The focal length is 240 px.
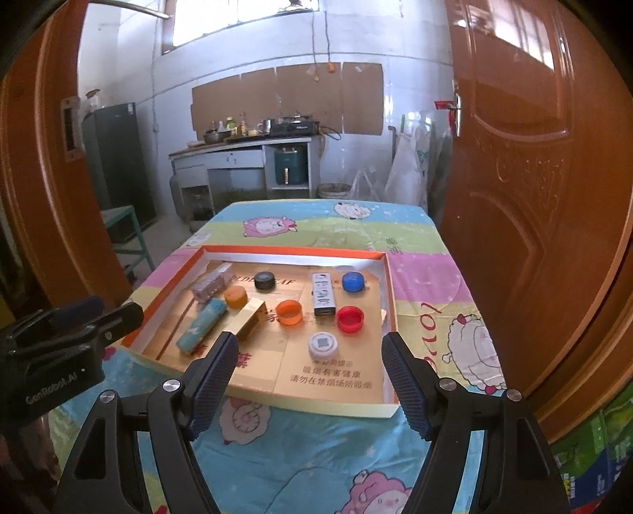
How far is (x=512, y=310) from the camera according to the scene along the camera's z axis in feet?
1.506

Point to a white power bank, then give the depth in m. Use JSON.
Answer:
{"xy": [323, 295], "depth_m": 0.293}

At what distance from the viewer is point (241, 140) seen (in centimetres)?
150.7

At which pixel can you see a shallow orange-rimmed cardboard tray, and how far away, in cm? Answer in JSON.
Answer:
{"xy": [390, 301], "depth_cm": 26.8}

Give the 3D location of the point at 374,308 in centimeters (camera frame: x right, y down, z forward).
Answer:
(7.5, 4.6, 28.7)

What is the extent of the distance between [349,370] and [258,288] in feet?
0.556

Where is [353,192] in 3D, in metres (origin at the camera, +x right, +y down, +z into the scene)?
(0.225, -0.432, 1.287)

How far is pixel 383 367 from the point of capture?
22.2cm

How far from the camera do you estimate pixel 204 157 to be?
160.5cm

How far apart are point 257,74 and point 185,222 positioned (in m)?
1.563

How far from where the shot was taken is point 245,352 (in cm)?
24.5

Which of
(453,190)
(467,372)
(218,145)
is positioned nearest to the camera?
(467,372)

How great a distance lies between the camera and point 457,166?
2.540 feet

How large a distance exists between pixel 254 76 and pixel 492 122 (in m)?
1.996

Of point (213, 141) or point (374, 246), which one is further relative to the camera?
point (213, 141)

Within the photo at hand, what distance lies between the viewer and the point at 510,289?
0.474m

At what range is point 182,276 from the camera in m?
0.334

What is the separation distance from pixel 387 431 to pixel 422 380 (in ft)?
0.440

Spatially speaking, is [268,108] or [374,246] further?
[268,108]
